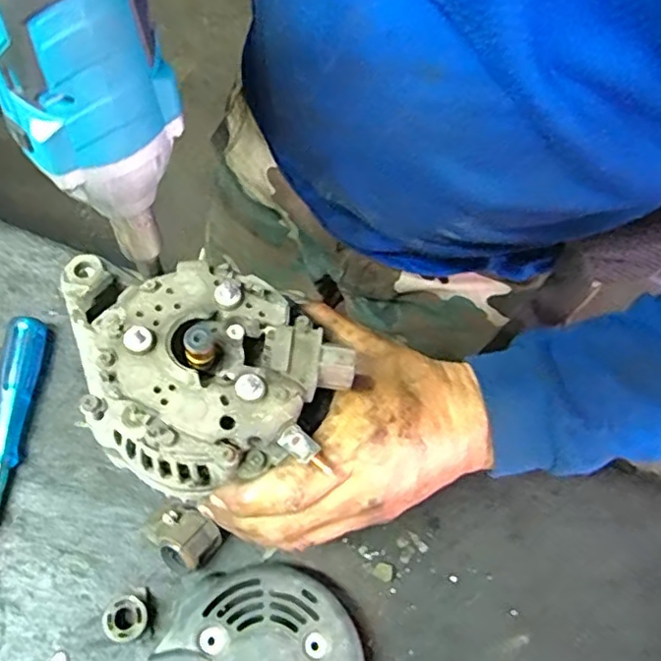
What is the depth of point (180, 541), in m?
0.367
